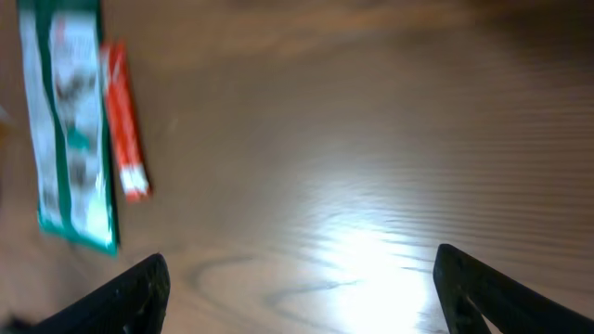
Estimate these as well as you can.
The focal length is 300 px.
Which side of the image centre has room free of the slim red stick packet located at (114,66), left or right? right
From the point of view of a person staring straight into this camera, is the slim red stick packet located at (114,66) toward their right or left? right
